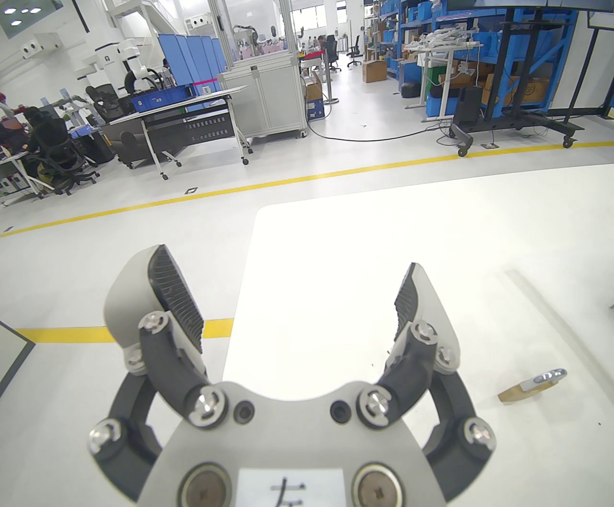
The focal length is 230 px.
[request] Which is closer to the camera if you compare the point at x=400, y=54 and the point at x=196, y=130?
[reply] the point at x=196, y=130
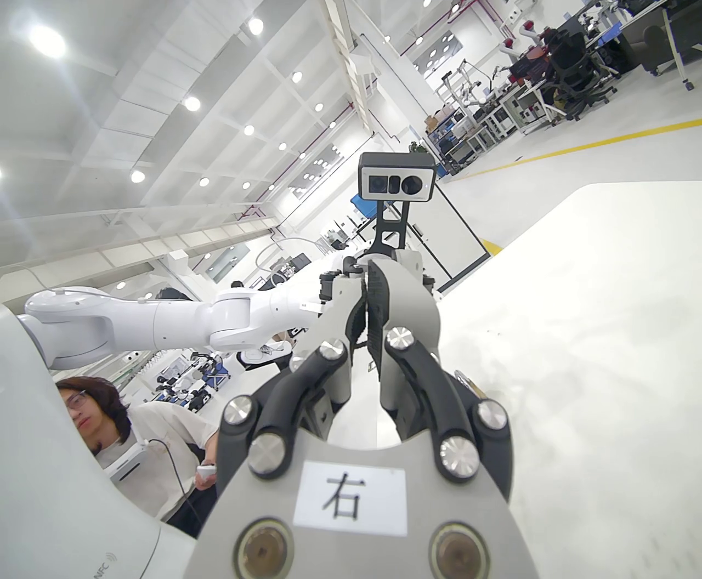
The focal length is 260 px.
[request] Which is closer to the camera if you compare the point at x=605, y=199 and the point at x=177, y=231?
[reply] the point at x=605, y=199
